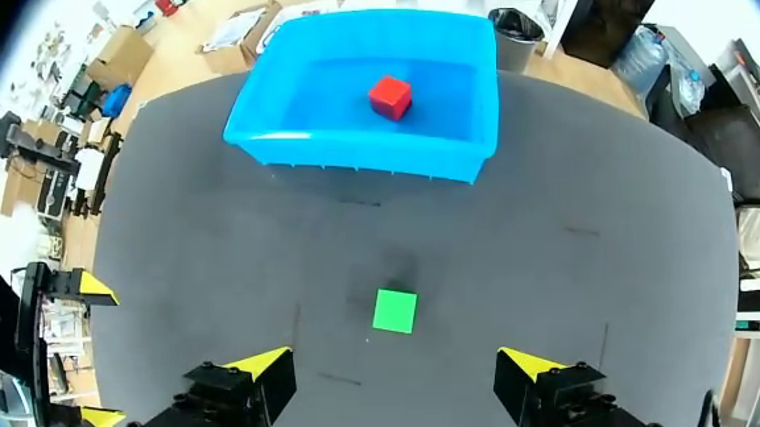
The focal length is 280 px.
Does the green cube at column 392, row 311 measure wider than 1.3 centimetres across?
Yep
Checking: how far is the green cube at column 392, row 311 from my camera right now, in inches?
Around 8.0 inches.
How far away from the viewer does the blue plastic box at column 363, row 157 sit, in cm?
I'd say 21.9 centimetres.
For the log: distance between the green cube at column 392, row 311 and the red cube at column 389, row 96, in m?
Close to 0.184 metres.
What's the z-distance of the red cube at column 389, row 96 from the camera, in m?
0.221 metres or so.
